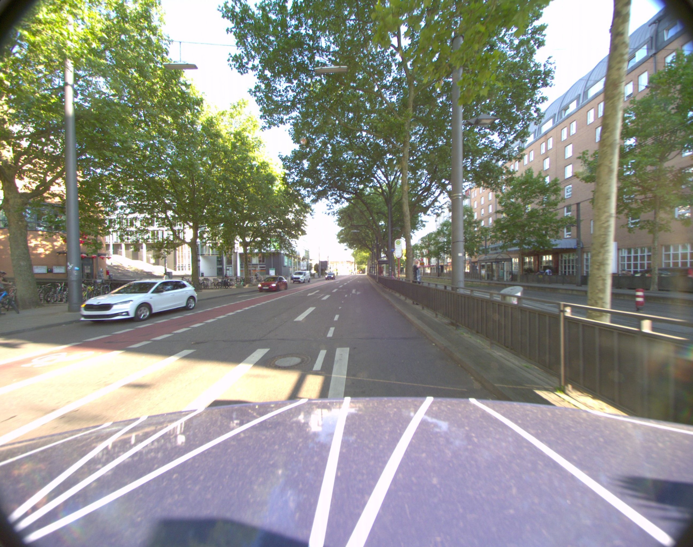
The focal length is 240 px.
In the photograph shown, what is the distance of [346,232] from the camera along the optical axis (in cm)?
4357

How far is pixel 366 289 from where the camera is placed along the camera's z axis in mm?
22226

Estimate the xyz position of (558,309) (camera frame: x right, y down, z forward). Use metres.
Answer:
(8.88, 1.39, 10.27)

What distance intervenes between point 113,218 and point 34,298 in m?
12.1

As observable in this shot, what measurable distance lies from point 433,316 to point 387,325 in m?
1.35

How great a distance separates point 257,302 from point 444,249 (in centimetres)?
4216

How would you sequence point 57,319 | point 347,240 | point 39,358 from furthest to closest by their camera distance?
point 347,240 → point 57,319 → point 39,358

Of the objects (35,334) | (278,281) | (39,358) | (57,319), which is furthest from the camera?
(278,281)

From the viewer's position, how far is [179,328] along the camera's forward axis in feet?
25.8

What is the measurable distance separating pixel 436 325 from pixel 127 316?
975cm

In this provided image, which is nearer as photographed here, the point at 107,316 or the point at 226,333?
the point at 226,333

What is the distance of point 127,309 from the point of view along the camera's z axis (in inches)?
319

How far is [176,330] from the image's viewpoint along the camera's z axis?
25.1 ft

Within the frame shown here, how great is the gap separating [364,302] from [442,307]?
6612 mm

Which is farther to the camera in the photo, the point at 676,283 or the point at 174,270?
the point at 174,270

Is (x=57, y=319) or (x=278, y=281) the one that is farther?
(x=278, y=281)

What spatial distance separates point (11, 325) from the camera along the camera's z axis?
26.5 ft

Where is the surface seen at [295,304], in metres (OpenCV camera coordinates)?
(-2.86, 1.51, 13.22)

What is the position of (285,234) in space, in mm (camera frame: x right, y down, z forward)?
(-8244, -5495, 32108)

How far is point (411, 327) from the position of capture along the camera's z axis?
22.4ft

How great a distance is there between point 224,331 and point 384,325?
188 inches

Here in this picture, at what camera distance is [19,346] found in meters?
6.30

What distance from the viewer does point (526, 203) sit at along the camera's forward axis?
84.0ft
